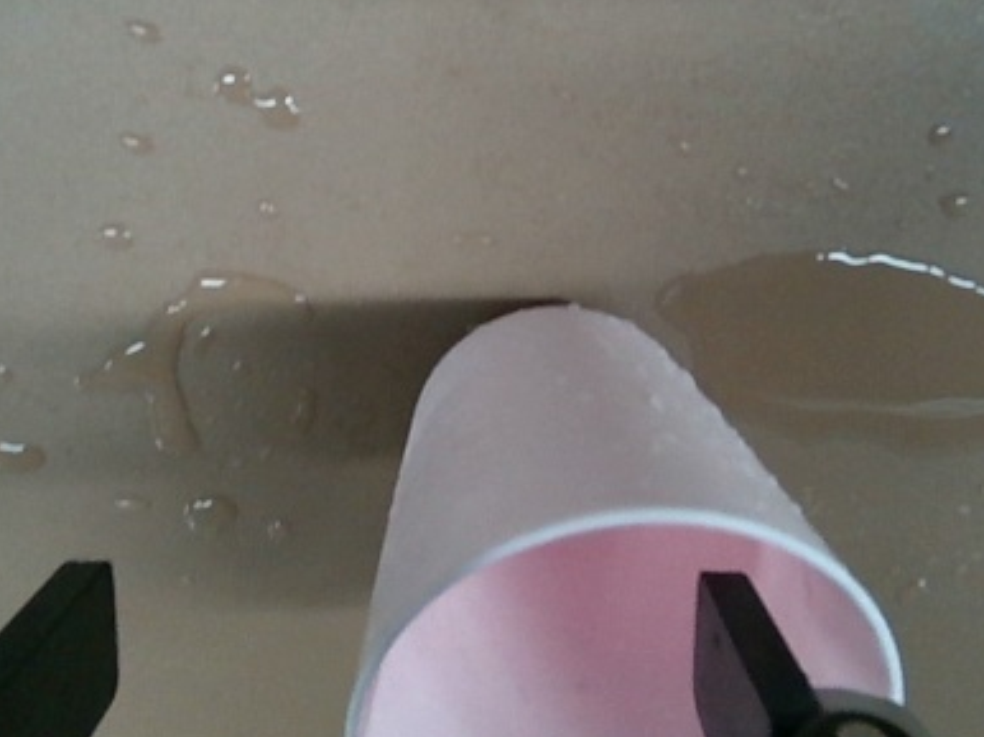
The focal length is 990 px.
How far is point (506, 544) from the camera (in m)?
0.121
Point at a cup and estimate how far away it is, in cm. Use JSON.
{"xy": [572, 488], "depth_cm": 12.8}
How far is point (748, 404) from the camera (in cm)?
21.4
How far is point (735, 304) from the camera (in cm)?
20.4
